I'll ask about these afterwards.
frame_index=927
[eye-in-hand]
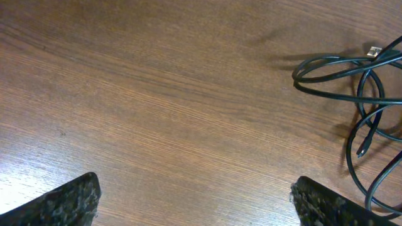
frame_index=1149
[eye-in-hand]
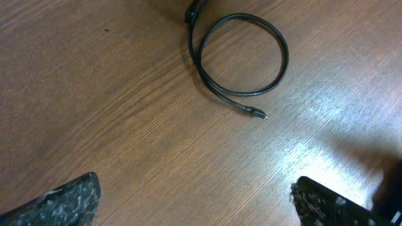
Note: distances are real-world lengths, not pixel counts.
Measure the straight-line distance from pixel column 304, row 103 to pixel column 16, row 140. 361mm
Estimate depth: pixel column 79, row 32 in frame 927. 277mm
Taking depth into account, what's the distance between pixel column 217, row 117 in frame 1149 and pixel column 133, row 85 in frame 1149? 112mm
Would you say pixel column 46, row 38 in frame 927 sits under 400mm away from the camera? Yep
